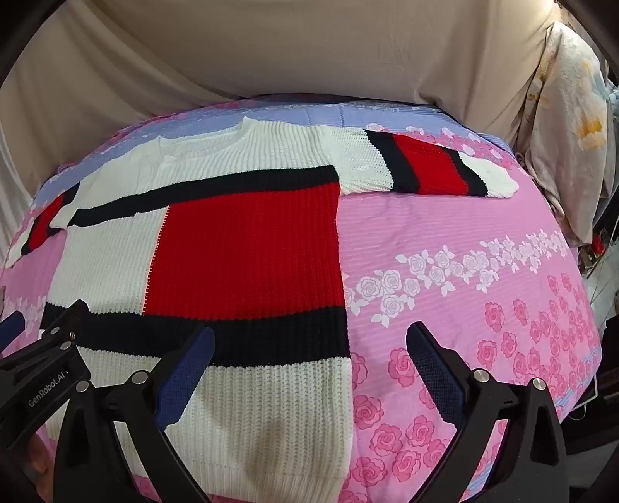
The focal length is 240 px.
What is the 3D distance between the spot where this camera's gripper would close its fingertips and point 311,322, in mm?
97

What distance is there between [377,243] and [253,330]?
0.553ft

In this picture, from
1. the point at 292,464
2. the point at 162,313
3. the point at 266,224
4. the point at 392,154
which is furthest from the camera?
the point at 392,154

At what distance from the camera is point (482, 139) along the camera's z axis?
1.569 feet

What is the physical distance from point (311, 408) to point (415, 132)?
533mm

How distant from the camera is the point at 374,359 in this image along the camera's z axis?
0.217 m

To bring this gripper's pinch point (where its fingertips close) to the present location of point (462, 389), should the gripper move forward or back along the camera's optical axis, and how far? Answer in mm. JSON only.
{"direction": "back", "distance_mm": 71}

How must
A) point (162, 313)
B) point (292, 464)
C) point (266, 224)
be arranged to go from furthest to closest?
point (266, 224) > point (162, 313) > point (292, 464)

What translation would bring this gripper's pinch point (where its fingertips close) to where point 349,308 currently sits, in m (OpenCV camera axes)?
(0.040, 0.012, 0.109)

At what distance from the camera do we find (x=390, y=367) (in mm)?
213

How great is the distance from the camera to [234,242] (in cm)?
27.0

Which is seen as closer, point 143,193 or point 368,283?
point 368,283

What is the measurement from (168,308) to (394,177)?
1.174 ft

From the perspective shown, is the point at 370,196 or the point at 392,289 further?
the point at 370,196

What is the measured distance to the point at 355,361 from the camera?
0.710ft

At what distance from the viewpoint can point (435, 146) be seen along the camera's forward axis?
1.334 feet

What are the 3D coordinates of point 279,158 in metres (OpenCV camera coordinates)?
(-0.047, -0.165, 0.357)

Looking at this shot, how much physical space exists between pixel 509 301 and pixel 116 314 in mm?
517

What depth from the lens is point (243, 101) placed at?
0.524 meters

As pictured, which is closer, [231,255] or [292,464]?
[292,464]

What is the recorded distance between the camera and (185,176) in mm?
335

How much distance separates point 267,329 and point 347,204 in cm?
18.8

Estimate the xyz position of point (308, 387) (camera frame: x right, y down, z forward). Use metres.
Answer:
(0.000, 0.112, 0.192)

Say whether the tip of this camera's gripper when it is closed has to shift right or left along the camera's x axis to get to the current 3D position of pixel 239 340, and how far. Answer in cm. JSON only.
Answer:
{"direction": "left", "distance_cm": 6.7}

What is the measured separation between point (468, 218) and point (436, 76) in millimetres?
406

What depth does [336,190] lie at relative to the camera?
314 millimetres

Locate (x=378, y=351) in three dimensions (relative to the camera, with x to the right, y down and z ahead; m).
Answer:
(0.070, 0.090, 0.221)
